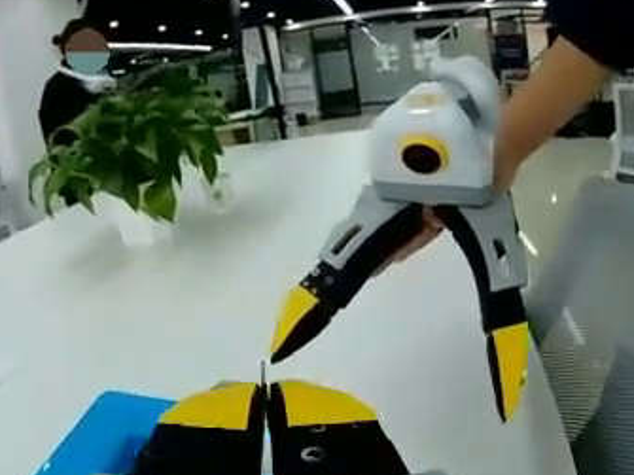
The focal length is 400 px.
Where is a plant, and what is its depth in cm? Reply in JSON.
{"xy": [127, 148], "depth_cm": 65.0}
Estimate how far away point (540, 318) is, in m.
0.33
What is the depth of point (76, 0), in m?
3.28
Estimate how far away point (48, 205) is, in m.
0.62
